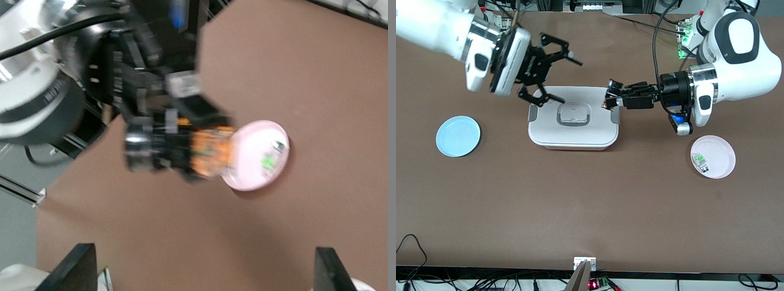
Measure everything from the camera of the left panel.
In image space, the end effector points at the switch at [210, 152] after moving up.
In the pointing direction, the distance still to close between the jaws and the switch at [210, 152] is 16 centimetres.
